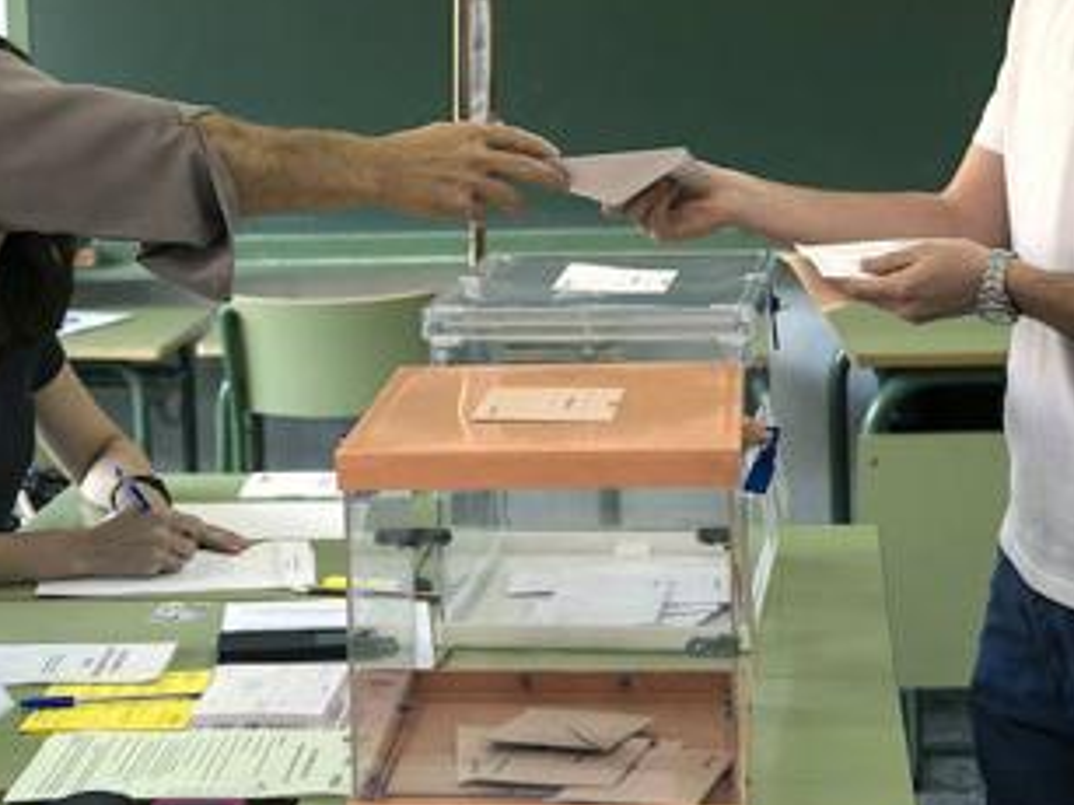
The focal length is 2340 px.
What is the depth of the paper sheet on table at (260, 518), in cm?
276.4
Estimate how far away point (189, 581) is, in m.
2.49
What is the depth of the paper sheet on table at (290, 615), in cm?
229.7
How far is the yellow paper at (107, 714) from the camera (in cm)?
200.4
